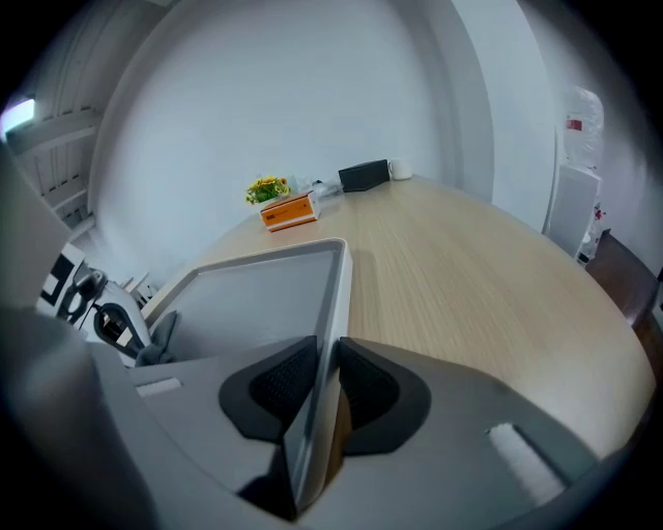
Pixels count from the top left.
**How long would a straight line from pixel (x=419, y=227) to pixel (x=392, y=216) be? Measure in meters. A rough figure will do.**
0.08 m.

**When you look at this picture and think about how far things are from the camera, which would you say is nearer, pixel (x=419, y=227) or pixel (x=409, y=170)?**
Pixel (x=419, y=227).

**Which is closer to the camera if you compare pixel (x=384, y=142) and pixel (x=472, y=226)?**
Pixel (x=472, y=226).

